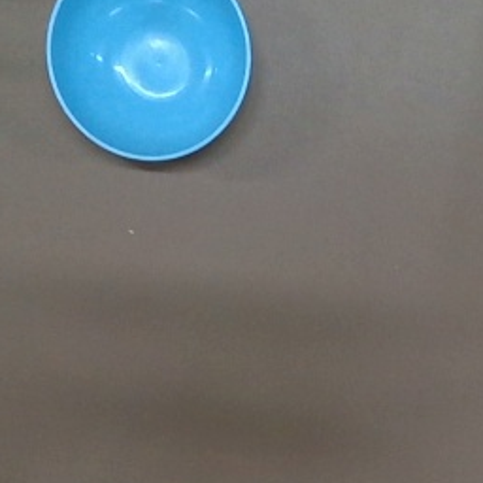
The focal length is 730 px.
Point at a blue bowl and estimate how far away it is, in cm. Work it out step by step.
Location: (149, 51)
Endpoints: (48, 53), (249, 53)
Span in pixels = 249 - 48 = 201 px
Physical span: about 13.2 cm
Distance = focal length * physical span / span in pixels = 730 * 13.2 / 201 = 47.9 cm
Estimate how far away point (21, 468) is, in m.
0.611
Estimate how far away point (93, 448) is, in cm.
60.7
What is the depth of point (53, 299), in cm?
57.3
